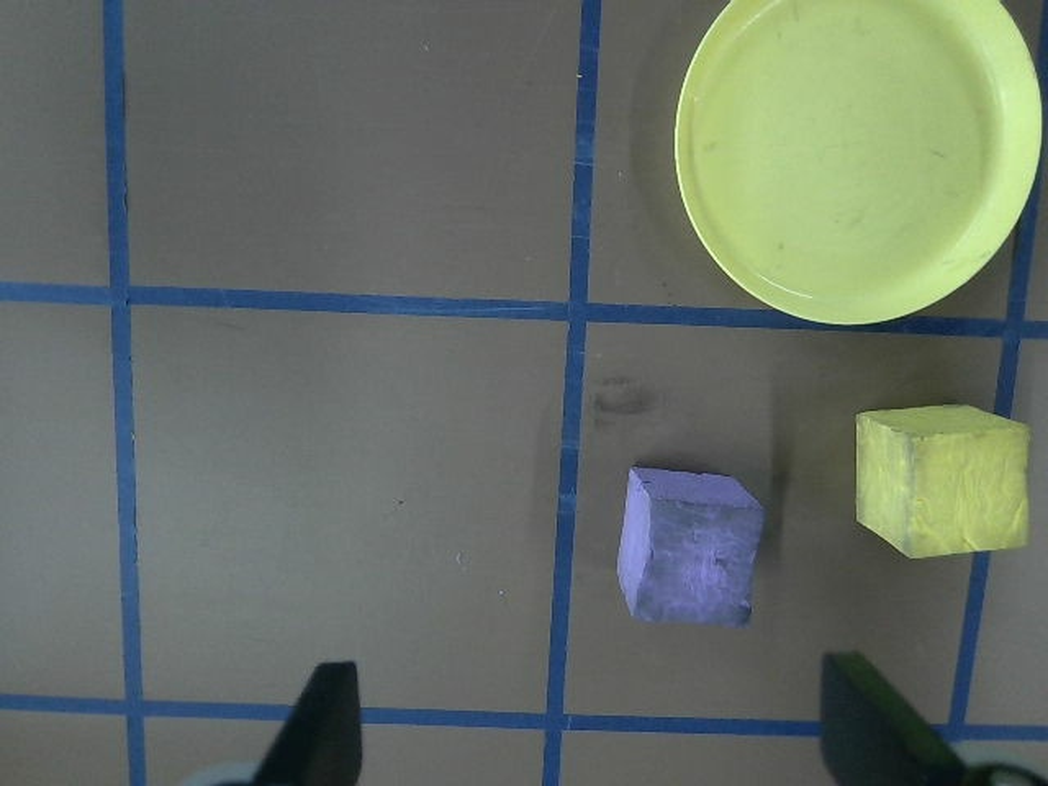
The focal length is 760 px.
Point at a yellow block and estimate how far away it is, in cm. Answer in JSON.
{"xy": [940, 478], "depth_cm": 36.6}
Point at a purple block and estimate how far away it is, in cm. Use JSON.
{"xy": [691, 546], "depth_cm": 37.0}
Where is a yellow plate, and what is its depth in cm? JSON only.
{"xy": [853, 149], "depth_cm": 39.7}
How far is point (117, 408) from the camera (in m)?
0.415
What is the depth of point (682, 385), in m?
0.417
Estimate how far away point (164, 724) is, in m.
0.445
